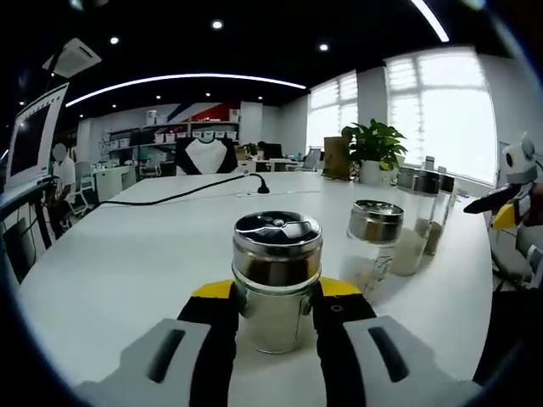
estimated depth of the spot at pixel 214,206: 399 millimeters.
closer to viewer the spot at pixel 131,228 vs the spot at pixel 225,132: The spot at pixel 131,228.
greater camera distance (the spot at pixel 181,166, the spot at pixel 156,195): The spot at pixel 181,166.
